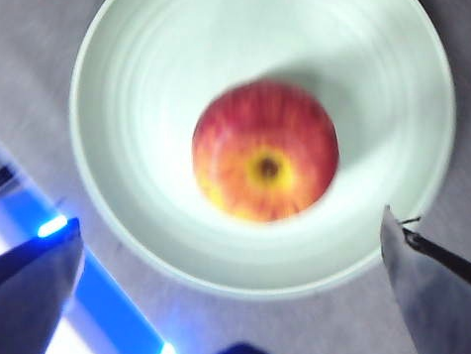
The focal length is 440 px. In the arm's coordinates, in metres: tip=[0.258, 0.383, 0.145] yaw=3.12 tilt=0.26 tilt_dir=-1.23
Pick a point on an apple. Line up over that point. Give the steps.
Apple: at (265, 156)
Where the gripper would land: (248, 183)
Offset right in the image ≈ 0.007 m
Offset up in the image ≈ 0.013 m
Image right, in the arm's axes = (cos(yaw), sin(yaw)) = (cos(3.12), sin(3.12)) = (-1.000, 0.022)
Image up, in the arm's axes = (-sin(yaw), cos(yaw)) = (-0.022, -1.000)
Move = offset right * image right + offset up * image up = 0.007 * (-1.000, 0.022) + 0.013 * (-0.022, -1.000) = (-0.007, -0.013) m
New position = tip + move = (0.258, 0.383) + (-0.007, -0.013) = (0.251, 0.370) m
Length of the move = sqrt((-0.007)^2 + (-0.013)^2) = 0.015 m
Lined up to begin with (within 0.02 m)? 0.015 < 0.02, so yes
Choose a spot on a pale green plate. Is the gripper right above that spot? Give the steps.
Pale green plate: at (237, 3)
Where the gripper would land: (248, 183)
Offset right in the image ≈ -0.011 m
Offset up in the image ≈ 0.089 m
Image right, in the arm's axes = (cos(yaw), sin(yaw)) = (cos(3.12), sin(3.12)) = (-1.000, 0.022)
Image up, in the arm's axes = (-sin(yaw), cos(yaw)) = (-0.022, -1.000)
Move = offset right * image right + offset up * image up = -0.011 * (-1.000, 0.022) + 0.089 * (-0.022, -1.000) = (0.009, -0.089) m
New position = tip + move = (0.258, 0.383) + (0.009, -0.089) = (0.267, 0.294) m
Length of the move = sqrt(0.009^2 + (-0.089)^2) = 0.089 m
Lined up (within 0.02 m)? 0.089 >= 0.02, so no
